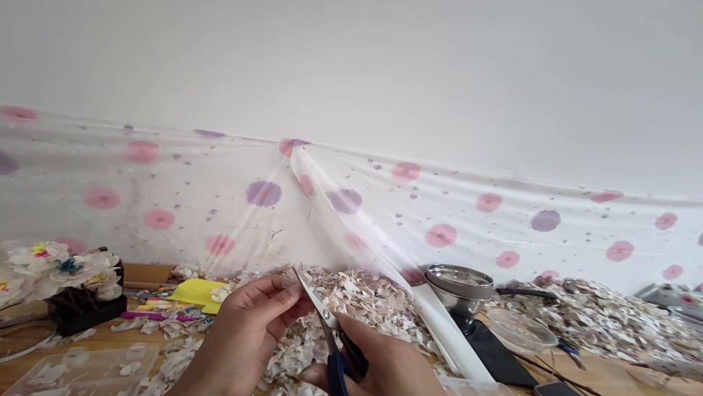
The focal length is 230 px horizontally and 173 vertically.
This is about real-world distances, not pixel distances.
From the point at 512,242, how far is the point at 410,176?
44.7 centimetres

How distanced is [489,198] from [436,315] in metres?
0.44

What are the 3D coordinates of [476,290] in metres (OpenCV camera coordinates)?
(0.301, 0.304, 0.628)

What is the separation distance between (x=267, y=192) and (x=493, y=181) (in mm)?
634

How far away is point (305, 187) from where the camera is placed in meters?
0.59

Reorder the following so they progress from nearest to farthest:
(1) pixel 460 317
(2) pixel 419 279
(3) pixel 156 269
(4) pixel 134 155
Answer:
1. (4) pixel 134 155
2. (3) pixel 156 269
3. (1) pixel 460 317
4. (2) pixel 419 279

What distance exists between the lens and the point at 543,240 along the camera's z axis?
834mm

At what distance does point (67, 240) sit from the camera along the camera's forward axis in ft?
1.64

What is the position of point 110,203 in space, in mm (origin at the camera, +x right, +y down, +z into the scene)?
(-626, 21, 495)

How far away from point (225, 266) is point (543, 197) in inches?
38.57

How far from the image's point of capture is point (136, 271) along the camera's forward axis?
52.3cm

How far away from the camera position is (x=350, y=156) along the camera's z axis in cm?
60.8

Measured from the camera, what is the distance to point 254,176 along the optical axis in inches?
21.68

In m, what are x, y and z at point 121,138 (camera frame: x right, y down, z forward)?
(-0.550, -0.191, 0.454)

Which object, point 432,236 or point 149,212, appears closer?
point 149,212

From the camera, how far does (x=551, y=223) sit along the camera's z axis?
82.2 centimetres

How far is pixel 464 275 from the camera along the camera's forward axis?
0.70 metres

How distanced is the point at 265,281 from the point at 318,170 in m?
0.42

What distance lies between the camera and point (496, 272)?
0.82 metres

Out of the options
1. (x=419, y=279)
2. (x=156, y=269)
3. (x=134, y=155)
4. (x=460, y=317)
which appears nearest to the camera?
(x=134, y=155)

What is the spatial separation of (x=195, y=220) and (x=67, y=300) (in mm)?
285

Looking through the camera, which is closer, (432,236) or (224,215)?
(224,215)

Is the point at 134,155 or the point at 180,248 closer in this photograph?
the point at 134,155
